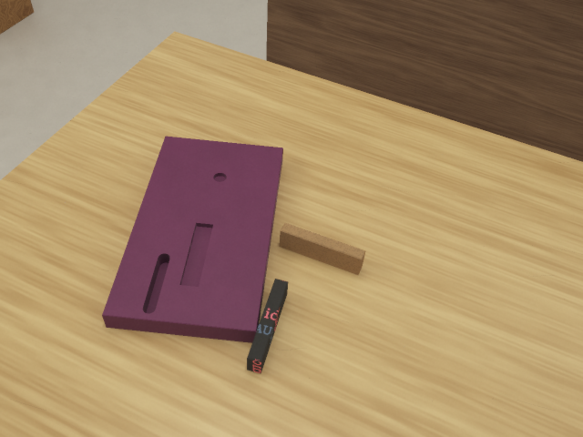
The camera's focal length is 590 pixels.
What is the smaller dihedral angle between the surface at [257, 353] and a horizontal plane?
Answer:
1°.
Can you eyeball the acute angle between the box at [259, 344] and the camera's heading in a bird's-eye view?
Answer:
12°.
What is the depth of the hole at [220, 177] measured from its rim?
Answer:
0.004 m.
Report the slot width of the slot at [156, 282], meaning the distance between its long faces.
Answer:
0.009 m.
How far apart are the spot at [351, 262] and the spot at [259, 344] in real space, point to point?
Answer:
0.107 m.
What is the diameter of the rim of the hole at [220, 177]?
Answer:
0.012 m.
